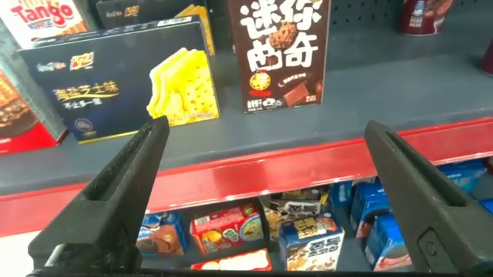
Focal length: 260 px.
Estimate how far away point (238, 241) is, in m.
0.587
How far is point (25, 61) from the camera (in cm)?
22.9
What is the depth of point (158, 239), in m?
0.559
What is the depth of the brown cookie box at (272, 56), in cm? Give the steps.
Physical span ≈ 9.2 cm
Opposite edges: (236, 56), (326, 56)
Span in the image = 326 − 236 = 90 px
Distance from the camera = focal length × physical span ÷ span in the image = 260 × 9.2 ÷ 90 = 26.6 cm
